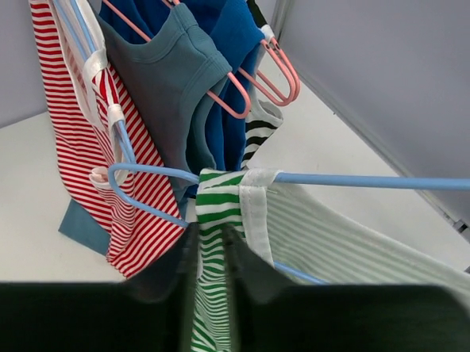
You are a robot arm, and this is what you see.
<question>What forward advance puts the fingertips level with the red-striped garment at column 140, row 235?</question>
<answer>About 17.7 centimeters</answer>
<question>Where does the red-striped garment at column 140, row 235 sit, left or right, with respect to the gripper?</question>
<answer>Left</answer>
